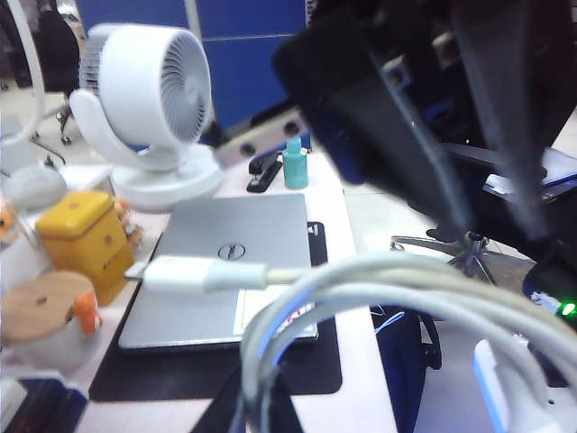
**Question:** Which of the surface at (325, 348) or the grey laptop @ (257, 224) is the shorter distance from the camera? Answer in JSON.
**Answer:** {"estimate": "surface at (325, 348)"}

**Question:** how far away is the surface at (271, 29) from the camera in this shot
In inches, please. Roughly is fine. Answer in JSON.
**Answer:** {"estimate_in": 88}

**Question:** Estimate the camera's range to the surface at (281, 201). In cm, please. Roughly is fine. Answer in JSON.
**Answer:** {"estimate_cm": 71}

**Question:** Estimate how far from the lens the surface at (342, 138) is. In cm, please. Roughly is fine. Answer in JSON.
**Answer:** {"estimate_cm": 15}

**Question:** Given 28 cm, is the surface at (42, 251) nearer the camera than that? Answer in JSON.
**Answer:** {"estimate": false}

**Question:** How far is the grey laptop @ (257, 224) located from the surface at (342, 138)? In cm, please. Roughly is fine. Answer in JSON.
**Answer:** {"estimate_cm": 51}

